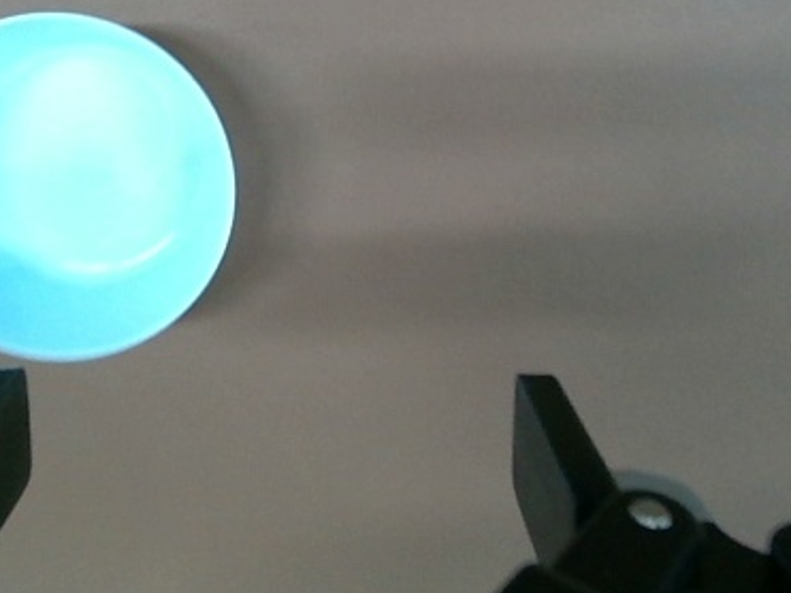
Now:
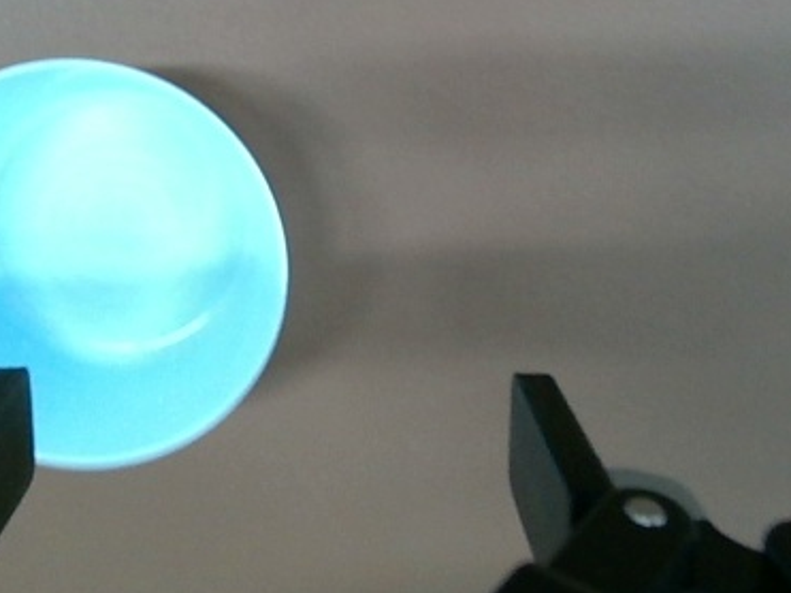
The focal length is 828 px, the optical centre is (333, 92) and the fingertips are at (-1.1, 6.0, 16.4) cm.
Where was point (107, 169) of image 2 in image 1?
[83, 112]
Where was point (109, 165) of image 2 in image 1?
[85, 109]
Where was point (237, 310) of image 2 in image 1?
[191, 237]
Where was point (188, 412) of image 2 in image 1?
[147, 320]
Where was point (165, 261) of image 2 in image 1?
[130, 195]
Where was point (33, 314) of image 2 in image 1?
[16, 240]
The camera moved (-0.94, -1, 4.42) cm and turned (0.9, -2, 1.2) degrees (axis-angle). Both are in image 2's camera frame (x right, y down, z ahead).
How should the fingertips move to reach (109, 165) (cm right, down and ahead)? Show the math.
Match in image 1: (85, 109)
Lens distortion: small
With the camera's turn undone = (85, 109) rotated by (-0.9, 2, -1.2) degrees = (117, 127)
Disparity in y = 127 - 165 = -38 px
Pixels from centre = 127 - 92 = 35 px
Depth = (focal length * move down - pixels from centre * move ahead) / disparity = (828 * (-1) - 35 * 4.42) / (-38) = (-828 - 154.7) / (-38) = -982.7 / (-38) = 25.9 cm
Right of the camera = (x - centre x) * depth / focal length = (109 - 333) * 25.9 / 828 = -7.0 cm
Down from the camera = (y - centre y) * depth / focal length = (165 - 92) * 25.9 / 828 = 2.3 cm
From the fingertips = (right, down, depth) - fingertips = (-7.0, 2.3, 25.9) - (-1.1, 6.0, 16.4) = (-5.9, -3.7, 9.5) cm
Would closing now pinch that exact spot? no
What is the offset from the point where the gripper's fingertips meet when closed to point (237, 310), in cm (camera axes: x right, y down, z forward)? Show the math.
Match in image 1: (191, 237)
Lens distortion: small
With the camera's turn undone = (191, 237) rotated by (-0.9, 2, -1.2) degrees = (223, 252)
Disparity in y = 252 - 310 = -58 px
Pixels from centre = 252 - 92 = 160 px
Depth = (focal length * move down - pixels from centre * move ahead) / disparity = (828 * (-1) - 160 * 4.42) / (-58) = (-828 - 707.2) / (-58) = -1535.2 / (-58) = 26.5 cm
Right of the camera = (x - centre x) * depth / focal length = (237 - 333) * 26.5 / 828 = -3.1 cm
Down from the camera = (y - centre y) * depth / focal length = (310 - 92) * 26.5 / 828 = 7.0 cm
From the fingertips = (right, down, depth) - fingertips = (-3.1, 7.0, 26.5) - (-1.1, 6.0, 16.4) = (-2.0, 1.0, 10.1) cm
Would closing now pinch that exact spot? no
